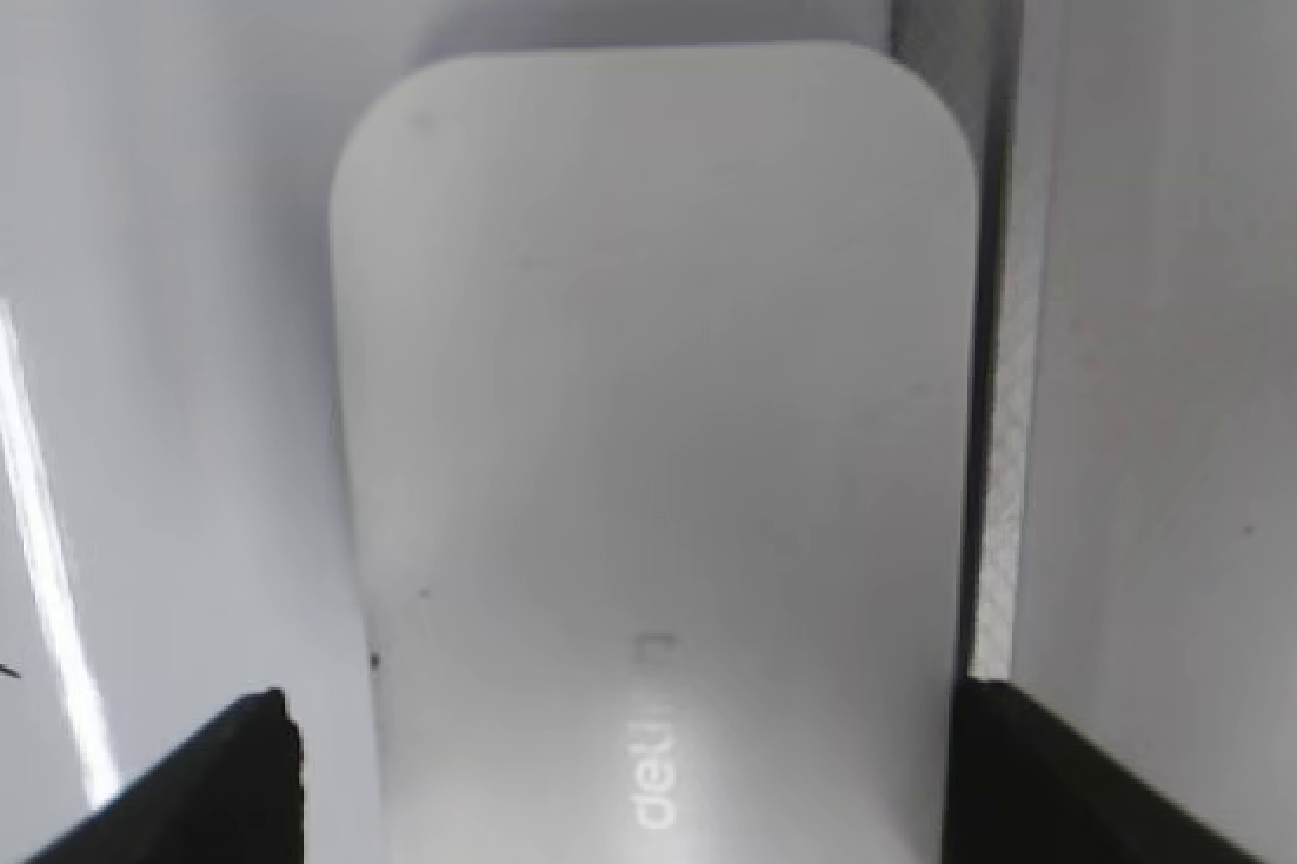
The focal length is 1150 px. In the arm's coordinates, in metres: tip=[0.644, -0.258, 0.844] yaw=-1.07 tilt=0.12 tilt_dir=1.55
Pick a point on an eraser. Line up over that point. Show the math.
Eraser: pixel (660, 592)
Where the gripper would land: (639, 631)
Error right in the image ≈ 0.004 m
Error up in the image ≈ 0.020 m
Image right, in the arm's axes = (cos(yaw), sin(yaw)) = (cos(-1.07), sin(-1.07)) = (0.480, -0.877)
Image up, in the arm's axes = (-sin(yaw), cos(yaw)) = (0.877, 0.480)
Move = error right · image right + error up · image up = 0.004 · (0.480, -0.877) + 0.020 · (0.877, 0.480) = (0.019, 0.006) m
Goal = tip + move = (0.644, -0.258) + (0.019, 0.006) = (0.663, -0.252) m
Length of the move = √(0.019² + 0.006²) = 0.01992 m
Already lined up (within 0.02 m)? 0.01992 < 0.02, so yes
